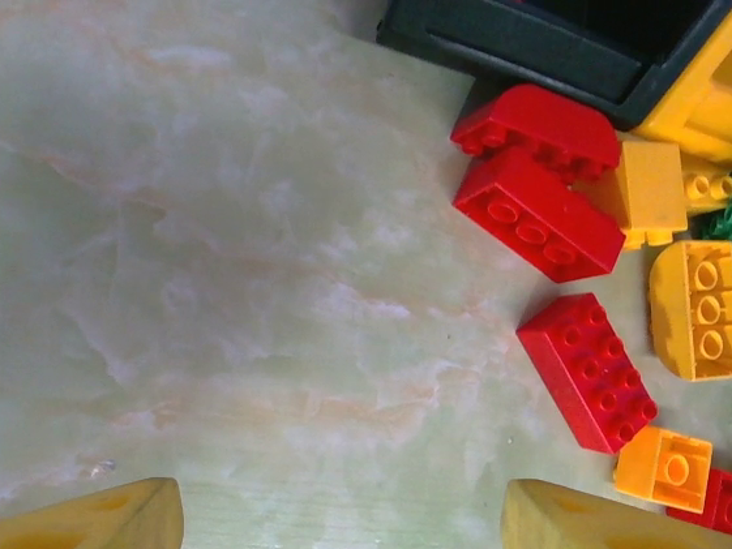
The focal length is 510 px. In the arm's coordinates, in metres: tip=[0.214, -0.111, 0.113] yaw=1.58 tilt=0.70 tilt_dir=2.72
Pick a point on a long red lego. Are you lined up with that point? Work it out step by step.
Long red lego: at (574, 348)
Spot straight below the gripper: (253, 420)
Error right in the image ≈ 0.129 m
Error up in the image ≈ 0.028 m
Image right, in the arm's axes = (cos(yaw), sin(yaw)) = (cos(1.58), sin(1.58)) = (-0.009, 1.000)
Image up, in the arm's axes = (-sin(yaw), cos(yaw)) = (-1.000, -0.009)
Move = error right · image right + error up · image up = 0.129 · (-0.009, 1.000) + 0.028 · (-1.000, -0.009) = (-0.029, 0.129) m
Goal = tip + move = (0.214, -0.111) + (-0.029, 0.129) = (0.185, 0.018) m
Length of the move = √((-0.029)² + 0.129²) = 0.132 m
Lined up (within 0.02 m)? 0.132 ≥ 0.02, so no
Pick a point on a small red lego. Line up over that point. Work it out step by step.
Small red lego: at (565, 136)
Spot straight below the gripper: (253, 420)
Error right in the image ≈ 0.116 m
Error up in the image ≈ 0.112 m
Image right, in the arm's axes = (cos(yaw), sin(yaw)) = (cos(1.58), sin(1.58)) = (-0.009, 1.000)
Image up, in the arm's axes = (-sin(yaw), cos(yaw)) = (-1.000, -0.009)
Move = error right · image right + error up · image up = 0.116 · (-0.009, 1.000) + 0.112 · (-1.000, -0.009) = (-0.113, 0.115) m
Goal = tip + move = (0.214, -0.111) + (-0.113, 0.115) = (0.101, 0.004) m
Length of the move = √((-0.113)² + 0.115²) = 0.161 m
Already lined up (within 0.02 m)? 0.161 ≥ 0.02, so no
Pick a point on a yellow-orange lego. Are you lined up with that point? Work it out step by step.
Yellow-orange lego: at (696, 333)
Spot straight below the gripper: (253, 420)
Error right in the image ≈ 0.202 m
Error up in the image ≈ 0.037 m
Image right, in the arm's axes = (cos(yaw), sin(yaw)) = (cos(1.58), sin(1.58)) = (-0.009, 1.000)
Image up, in the arm's axes = (-sin(yaw), cos(yaw)) = (-1.000, -0.009)
Move = error right · image right + error up · image up = 0.202 · (-0.009, 1.000) + 0.037 · (-1.000, -0.009) = (-0.039, 0.202) m
Goal = tip + move = (0.214, -0.111) + (-0.039, 0.202) = (0.175, 0.091) m
Length of the move = √((-0.039)² + 0.202²) = 0.206 m
Lined up (within 0.02 m)? 0.206 ≥ 0.02, so no
